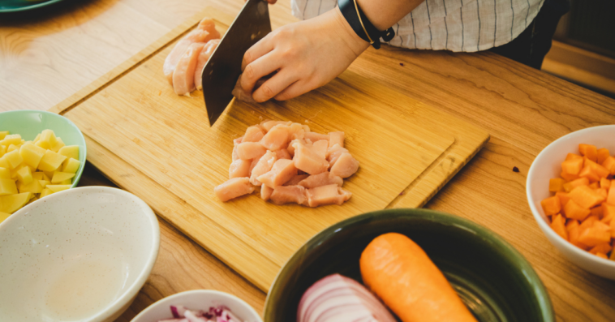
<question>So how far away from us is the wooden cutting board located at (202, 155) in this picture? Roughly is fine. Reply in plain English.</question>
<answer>Depth: 58 cm.</answer>
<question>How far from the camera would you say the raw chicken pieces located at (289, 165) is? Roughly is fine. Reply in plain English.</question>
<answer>54 cm from the camera.</answer>
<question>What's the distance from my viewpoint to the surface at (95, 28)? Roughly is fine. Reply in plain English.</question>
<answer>That's 78 cm.</answer>
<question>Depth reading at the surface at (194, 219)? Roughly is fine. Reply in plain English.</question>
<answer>Its depth is about 52 cm.</answer>
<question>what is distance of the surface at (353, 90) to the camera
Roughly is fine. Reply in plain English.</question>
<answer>Roughly 63 cm from the viewpoint.</answer>
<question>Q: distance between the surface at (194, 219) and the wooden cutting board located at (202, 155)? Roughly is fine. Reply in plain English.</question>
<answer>I get 8 cm.</answer>
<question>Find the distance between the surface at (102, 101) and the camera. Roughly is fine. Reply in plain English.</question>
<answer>I'd estimate 65 cm.</answer>
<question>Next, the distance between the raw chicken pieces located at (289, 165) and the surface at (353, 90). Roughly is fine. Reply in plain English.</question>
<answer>Around 14 cm, point to point.</answer>
